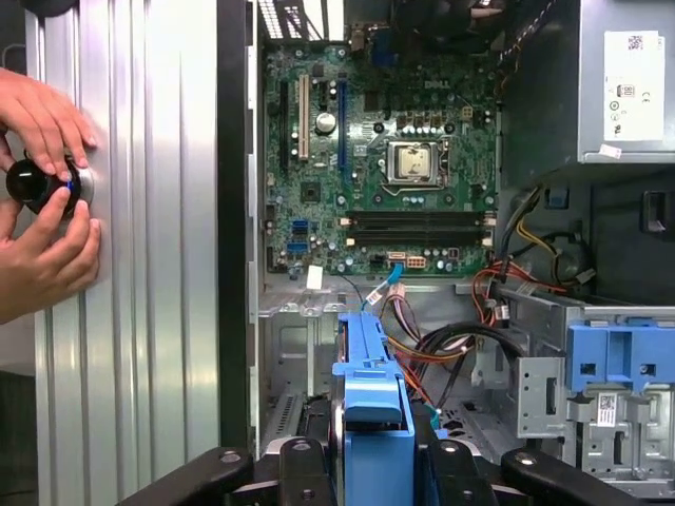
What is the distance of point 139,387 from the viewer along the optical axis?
474 mm

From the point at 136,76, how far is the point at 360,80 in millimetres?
250

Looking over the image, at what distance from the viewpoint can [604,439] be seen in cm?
30.8

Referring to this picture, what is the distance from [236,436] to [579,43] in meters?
0.38

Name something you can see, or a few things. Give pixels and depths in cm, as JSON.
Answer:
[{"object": "disk", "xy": [371, 405], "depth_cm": 12.3}]

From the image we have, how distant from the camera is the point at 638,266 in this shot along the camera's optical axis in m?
0.37

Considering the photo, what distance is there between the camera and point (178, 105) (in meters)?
0.46

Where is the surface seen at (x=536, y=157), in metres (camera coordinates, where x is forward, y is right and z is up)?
(0.368, 0.177, 0.089)

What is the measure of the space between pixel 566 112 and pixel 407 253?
19.5 cm

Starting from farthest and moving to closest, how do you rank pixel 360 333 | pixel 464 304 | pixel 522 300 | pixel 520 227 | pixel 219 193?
pixel 464 304 → pixel 520 227 → pixel 522 300 → pixel 219 193 → pixel 360 333

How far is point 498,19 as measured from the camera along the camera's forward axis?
1.098 ft

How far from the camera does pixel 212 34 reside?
460 millimetres

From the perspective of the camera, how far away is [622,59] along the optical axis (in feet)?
0.97

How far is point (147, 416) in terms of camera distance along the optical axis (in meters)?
0.48

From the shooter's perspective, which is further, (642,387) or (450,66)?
(450,66)

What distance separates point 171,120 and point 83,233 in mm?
155

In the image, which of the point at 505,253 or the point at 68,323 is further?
the point at 68,323

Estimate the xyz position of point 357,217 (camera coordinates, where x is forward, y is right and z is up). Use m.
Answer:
(0.440, 0.021, 0.043)
